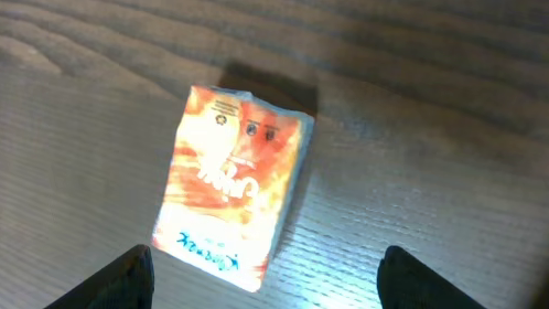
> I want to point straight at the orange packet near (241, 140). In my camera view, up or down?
up
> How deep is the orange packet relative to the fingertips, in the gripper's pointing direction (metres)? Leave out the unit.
0.054
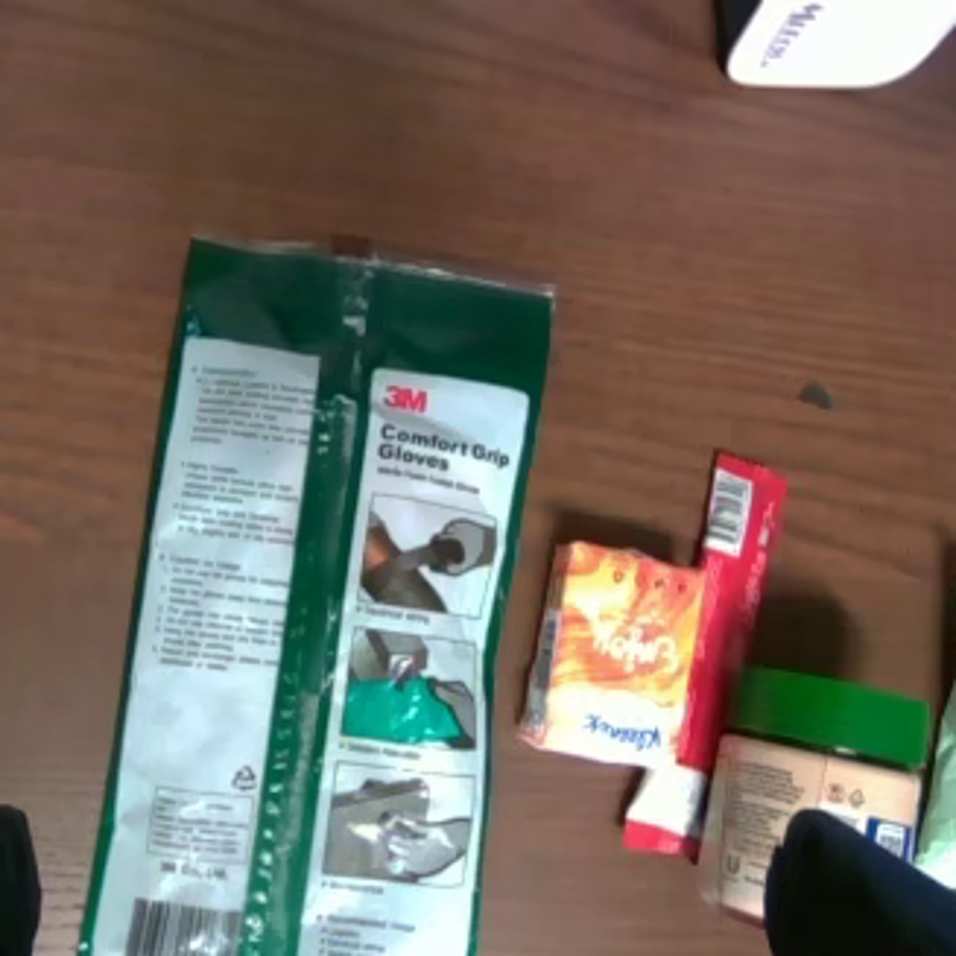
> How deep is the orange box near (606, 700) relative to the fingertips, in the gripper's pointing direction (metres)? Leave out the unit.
0.202
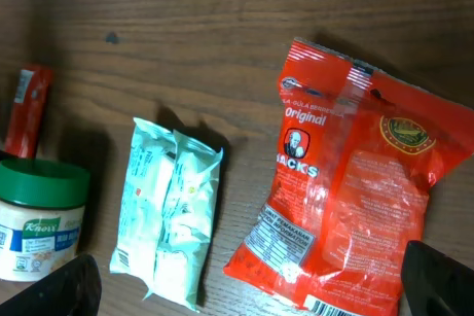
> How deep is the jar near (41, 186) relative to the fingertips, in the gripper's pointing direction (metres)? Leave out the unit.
0.137
